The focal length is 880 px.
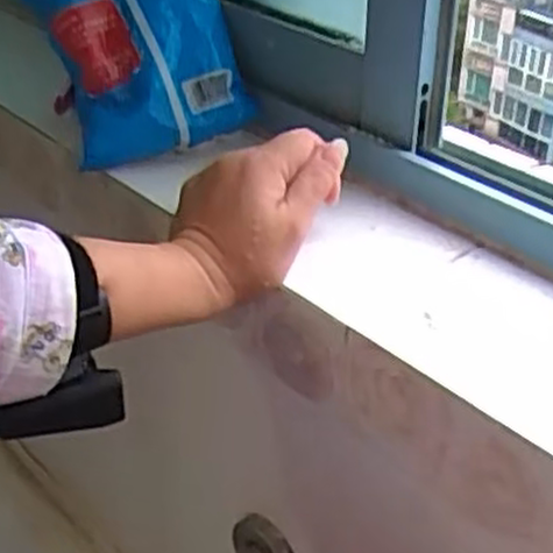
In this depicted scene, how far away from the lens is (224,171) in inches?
19.78

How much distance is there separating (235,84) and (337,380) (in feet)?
0.814

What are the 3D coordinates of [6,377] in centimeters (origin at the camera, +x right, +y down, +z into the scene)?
(-12.6, 4.7, 40.6)

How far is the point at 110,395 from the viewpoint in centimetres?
45.5

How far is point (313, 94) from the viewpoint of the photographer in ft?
2.060

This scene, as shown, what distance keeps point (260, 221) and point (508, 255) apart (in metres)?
0.148

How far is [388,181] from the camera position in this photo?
571mm

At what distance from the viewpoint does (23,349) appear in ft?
1.325

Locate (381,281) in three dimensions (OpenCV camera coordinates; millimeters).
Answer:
(64, 3, 547)

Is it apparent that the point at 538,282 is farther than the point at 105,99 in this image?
No

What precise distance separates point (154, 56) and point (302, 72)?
0.104 m

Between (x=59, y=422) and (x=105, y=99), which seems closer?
(x=59, y=422)

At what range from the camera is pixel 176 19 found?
624 mm

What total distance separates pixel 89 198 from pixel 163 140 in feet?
0.457

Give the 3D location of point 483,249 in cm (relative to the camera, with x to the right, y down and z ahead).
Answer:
(12.1, -1.6, 52.7)

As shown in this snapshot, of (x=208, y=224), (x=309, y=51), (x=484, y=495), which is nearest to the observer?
(x=484, y=495)

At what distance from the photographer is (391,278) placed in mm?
543

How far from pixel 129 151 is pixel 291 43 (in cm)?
13.3

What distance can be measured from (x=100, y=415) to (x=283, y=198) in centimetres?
15.5

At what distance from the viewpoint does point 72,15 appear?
23.51 inches

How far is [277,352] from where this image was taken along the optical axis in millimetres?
532

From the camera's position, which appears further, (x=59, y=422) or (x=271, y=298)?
(x=271, y=298)

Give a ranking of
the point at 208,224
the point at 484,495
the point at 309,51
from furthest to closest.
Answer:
the point at 309,51
the point at 208,224
the point at 484,495
